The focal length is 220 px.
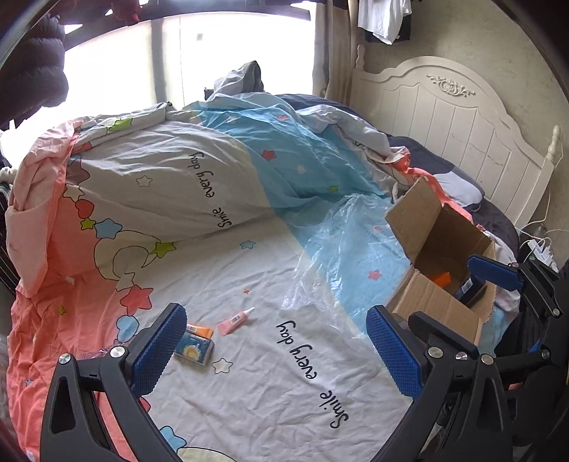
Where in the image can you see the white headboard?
(455,120)

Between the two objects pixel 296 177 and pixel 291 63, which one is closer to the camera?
pixel 296 177

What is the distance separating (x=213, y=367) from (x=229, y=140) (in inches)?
18.52

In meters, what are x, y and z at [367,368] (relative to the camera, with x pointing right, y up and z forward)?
(0.155, -0.212, 0.303)

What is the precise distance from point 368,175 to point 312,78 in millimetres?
982

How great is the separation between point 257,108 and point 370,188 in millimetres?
414

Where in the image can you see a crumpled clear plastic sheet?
[341,256]

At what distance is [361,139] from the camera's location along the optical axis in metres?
0.61

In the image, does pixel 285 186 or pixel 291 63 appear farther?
pixel 291 63

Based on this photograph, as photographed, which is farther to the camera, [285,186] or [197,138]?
[285,186]

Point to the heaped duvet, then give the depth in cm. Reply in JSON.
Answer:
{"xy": [170, 184], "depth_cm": 42.2}

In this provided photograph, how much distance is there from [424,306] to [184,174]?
0.49 metres

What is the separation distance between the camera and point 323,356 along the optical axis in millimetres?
325

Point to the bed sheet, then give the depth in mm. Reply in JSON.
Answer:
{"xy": [256, 398], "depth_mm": 273}

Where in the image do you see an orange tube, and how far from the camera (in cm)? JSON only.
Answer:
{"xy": [201, 331], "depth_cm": 34.5}

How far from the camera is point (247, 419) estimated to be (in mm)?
247

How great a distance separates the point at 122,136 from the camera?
404 millimetres

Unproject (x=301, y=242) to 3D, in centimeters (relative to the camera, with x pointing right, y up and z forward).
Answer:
(5.9, 0.1, 51.8)

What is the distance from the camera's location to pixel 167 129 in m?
0.46

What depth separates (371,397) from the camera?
0.27 meters

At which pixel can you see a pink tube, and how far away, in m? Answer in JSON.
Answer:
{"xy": [234, 321], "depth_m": 0.362}

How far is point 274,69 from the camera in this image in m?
1.03

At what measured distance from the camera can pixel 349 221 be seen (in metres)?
0.50
